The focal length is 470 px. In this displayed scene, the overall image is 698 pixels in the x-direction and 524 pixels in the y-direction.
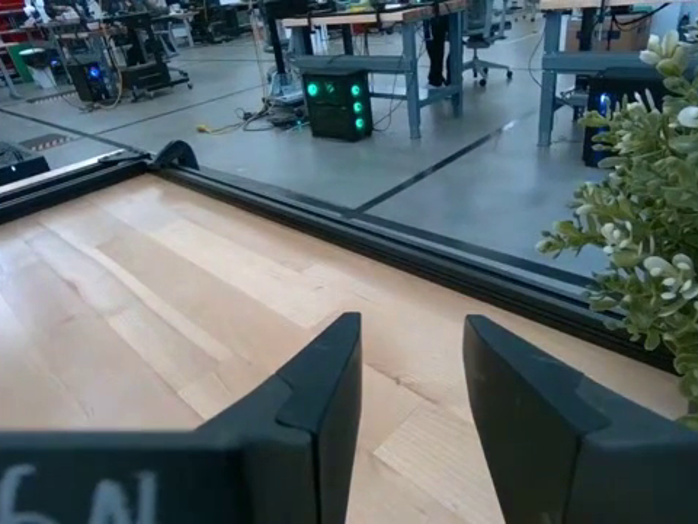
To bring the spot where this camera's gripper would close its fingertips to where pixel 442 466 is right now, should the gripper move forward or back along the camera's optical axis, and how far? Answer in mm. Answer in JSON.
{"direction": "forward", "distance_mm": 129}

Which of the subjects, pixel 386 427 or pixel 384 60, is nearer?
pixel 386 427

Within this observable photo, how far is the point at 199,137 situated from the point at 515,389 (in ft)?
15.713

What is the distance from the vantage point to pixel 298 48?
12.405 ft

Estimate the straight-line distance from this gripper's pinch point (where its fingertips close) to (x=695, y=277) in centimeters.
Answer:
8.7

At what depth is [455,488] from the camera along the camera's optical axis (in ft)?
0.740

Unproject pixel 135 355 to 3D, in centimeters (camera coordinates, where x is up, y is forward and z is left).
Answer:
(-6.9, 35.1, 15.6)

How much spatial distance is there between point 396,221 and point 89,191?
186.2 centimetres

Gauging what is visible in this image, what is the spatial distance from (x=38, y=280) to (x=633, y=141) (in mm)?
525

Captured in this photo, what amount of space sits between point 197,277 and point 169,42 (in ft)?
24.451

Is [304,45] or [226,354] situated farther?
[304,45]

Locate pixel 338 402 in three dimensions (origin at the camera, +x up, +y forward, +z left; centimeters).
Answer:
(-2.2, 7.3, 0.2)

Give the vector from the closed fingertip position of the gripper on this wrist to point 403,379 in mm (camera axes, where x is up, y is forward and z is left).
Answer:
(-56, 185, -18)

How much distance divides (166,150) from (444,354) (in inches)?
21.97

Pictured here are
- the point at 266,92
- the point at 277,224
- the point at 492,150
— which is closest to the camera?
the point at 277,224

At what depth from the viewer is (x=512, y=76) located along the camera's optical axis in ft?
15.969

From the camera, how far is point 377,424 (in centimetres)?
26.6

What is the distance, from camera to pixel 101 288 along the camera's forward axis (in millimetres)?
447

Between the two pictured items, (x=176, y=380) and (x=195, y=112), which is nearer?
(x=176, y=380)

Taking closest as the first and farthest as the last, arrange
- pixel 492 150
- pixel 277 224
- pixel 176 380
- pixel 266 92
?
pixel 176 380
pixel 277 224
pixel 492 150
pixel 266 92

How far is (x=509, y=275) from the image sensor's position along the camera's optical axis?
350mm

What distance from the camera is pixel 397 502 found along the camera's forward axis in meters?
0.225

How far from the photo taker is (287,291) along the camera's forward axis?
1.301 feet

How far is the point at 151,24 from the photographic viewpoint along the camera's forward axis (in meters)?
6.172

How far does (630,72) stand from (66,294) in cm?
285.9

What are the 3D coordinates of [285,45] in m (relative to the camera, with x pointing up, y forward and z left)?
(2.082, 4.518, 0.605)

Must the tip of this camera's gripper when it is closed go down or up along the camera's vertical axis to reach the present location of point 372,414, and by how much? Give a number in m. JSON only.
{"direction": "down", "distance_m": 0.071}
